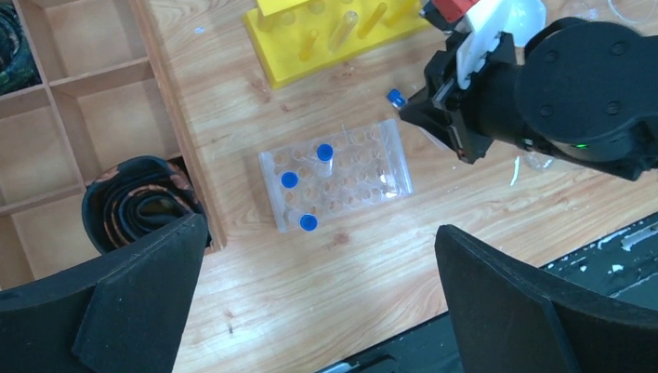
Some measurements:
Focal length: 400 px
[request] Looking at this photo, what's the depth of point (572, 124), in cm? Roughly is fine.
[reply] The camera is separated from point (572, 124) by 18cm.
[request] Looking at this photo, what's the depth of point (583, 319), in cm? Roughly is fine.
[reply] The camera is separated from point (583, 319) by 7cm.
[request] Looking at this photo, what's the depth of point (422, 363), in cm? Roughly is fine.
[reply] The camera is separated from point (422, 363) by 42cm.
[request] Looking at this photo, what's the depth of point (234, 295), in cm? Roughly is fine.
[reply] The camera is separated from point (234, 295) by 39cm.
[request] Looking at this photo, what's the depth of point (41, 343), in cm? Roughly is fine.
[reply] The camera is separated from point (41, 343) by 6cm.
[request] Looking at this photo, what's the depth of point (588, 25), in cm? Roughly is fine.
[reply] The camera is separated from point (588, 25) by 18cm.
